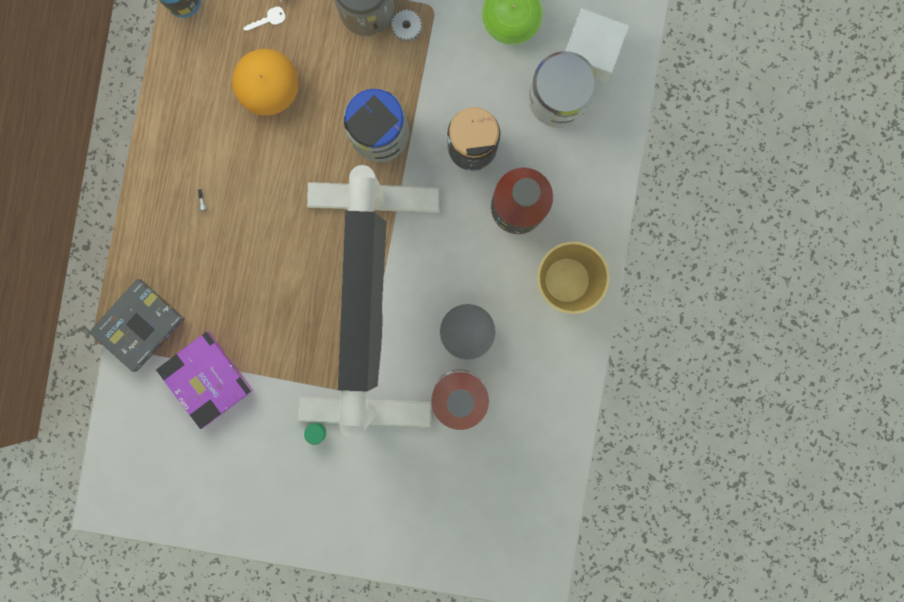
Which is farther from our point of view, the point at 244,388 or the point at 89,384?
the point at 89,384

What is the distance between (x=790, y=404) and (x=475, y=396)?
1.22 m

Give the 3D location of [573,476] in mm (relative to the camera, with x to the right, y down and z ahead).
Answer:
(148, 213, 1755)

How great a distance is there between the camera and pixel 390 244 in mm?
1760

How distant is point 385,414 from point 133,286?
33.8cm

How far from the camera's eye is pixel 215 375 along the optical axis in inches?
68.08

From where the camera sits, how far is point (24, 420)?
2566 mm

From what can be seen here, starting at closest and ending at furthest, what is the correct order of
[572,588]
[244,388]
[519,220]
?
[519,220], [244,388], [572,588]

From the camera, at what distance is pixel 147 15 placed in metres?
2.68

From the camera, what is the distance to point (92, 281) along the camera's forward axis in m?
2.67

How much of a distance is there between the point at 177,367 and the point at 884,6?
1.60 meters

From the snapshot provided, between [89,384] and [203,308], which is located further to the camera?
[89,384]

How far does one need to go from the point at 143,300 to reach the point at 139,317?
21 mm

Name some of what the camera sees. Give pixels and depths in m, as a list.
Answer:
- block [598, 41]: 1.703 m
- cylinder [314, 434]: 1.727 m

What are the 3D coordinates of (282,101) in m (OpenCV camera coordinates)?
(-0.200, -0.236, 1.707)

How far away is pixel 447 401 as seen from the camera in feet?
5.20

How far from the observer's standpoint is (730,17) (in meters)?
2.68

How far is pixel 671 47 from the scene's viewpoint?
2.68 m
